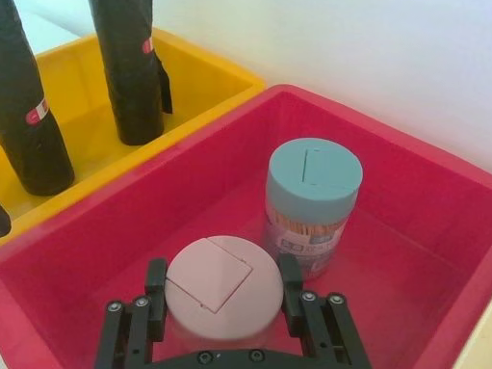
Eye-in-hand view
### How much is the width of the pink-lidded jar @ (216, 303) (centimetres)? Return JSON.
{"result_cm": 4.9}

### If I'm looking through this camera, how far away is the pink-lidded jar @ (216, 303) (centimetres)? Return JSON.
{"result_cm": 15.5}

